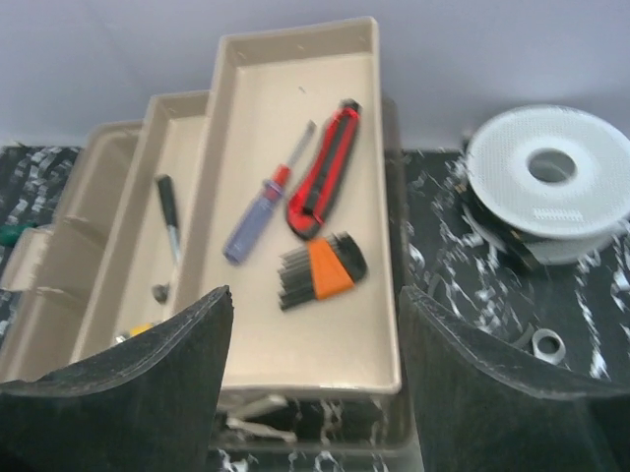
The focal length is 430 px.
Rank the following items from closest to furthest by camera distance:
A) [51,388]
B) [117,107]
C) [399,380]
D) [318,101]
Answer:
[51,388]
[399,380]
[318,101]
[117,107]

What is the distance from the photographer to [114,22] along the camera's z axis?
0.544m

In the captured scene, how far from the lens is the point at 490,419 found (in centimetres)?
6.9

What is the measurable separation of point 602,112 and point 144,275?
60.7 centimetres

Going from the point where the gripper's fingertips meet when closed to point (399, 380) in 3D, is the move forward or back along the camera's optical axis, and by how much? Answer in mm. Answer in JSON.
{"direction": "forward", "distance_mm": 116}

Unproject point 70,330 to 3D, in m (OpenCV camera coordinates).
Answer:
(-0.312, 0.121, 0.543)

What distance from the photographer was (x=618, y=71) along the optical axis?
49.8 centimetres

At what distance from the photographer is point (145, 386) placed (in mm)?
76

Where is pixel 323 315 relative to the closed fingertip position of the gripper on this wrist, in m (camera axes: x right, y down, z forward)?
(0.013, 0.043, 0.187)

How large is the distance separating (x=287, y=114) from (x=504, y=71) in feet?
0.922

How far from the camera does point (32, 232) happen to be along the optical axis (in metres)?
0.569

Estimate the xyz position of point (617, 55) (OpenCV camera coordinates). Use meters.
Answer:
(0.346, -0.206, 0.480)

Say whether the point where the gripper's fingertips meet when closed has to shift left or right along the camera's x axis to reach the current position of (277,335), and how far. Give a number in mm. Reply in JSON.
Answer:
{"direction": "left", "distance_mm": 24}

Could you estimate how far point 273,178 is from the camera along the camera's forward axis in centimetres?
39.9

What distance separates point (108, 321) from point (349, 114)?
0.321 m

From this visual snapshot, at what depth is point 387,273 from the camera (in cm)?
31.2

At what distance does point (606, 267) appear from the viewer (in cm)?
50.6

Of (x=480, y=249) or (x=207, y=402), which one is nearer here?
(x=207, y=402)

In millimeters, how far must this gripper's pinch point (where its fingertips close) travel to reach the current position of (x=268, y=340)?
199

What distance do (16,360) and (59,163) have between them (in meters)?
0.428

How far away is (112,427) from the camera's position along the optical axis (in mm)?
64

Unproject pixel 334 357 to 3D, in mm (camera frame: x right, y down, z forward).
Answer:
(14, 91, 319)

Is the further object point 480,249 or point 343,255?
point 480,249

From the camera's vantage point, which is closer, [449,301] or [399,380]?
[399,380]

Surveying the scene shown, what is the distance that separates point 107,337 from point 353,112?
1.093 feet

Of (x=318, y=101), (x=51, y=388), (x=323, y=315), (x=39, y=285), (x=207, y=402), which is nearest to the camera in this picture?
(x=51, y=388)

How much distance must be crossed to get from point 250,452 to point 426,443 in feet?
1.390
